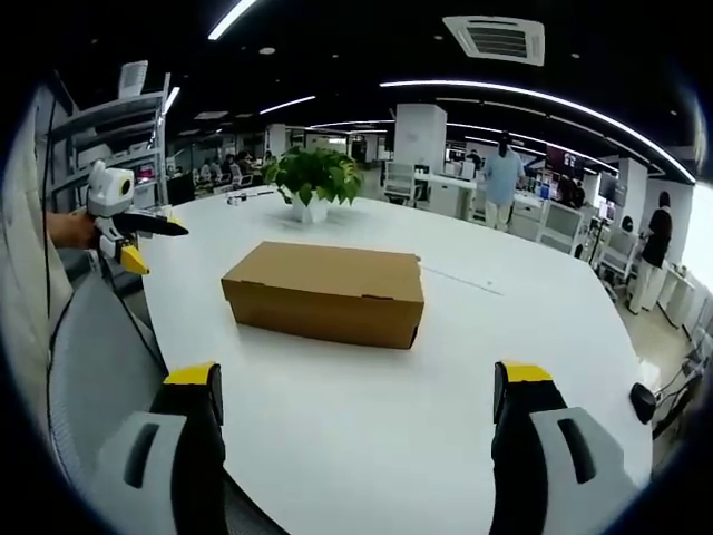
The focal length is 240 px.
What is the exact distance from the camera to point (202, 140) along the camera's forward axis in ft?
15.928

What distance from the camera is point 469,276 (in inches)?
21.42

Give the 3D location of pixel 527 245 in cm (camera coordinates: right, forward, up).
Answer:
(71.2, 79.9, 7.5)

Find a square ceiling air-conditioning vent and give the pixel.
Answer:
(494, 38)

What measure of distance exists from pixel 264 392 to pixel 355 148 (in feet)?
21.026

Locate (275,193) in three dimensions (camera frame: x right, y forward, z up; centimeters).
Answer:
(-55.3, 146.8, 47.3)

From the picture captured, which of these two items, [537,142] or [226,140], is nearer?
[537,142]

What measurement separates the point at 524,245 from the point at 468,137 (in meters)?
5.954

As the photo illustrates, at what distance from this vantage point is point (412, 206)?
137.49 inches

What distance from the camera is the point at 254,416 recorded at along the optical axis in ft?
0.708

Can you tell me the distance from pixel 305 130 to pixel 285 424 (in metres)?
6.813

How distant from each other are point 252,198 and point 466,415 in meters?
1.481

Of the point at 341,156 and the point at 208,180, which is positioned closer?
the point at 341,156

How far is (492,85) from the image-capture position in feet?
8.123

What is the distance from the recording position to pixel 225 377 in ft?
0.849

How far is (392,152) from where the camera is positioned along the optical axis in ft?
18.189

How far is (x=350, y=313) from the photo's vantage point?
12.27 inches

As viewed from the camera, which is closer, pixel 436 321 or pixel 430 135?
pixel 436 321
